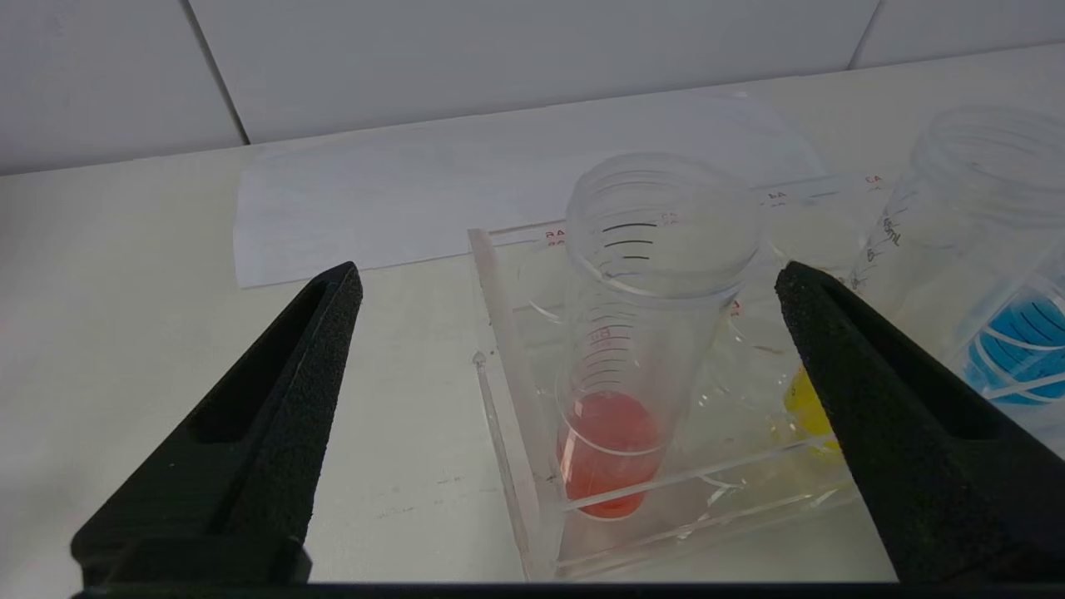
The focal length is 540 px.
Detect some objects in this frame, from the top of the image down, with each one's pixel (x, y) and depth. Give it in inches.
1. white paper sheet: [386, 196]; 10.7 in
2. clear plastic tube: [1017, 358]; 6.5 in

